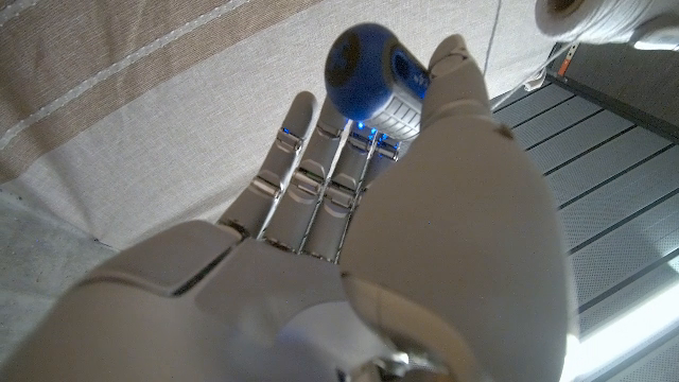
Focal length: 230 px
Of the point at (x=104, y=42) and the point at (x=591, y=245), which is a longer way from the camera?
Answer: point at (x=591, y=245)
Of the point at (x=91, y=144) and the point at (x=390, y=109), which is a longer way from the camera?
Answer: point at (x=91, y=144)
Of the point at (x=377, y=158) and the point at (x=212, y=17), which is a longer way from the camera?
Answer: point at (x=212, y=17)
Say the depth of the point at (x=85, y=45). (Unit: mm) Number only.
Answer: 393
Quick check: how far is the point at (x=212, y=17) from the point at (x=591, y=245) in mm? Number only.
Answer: 1674
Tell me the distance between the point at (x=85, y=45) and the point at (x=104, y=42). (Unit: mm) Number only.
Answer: 27
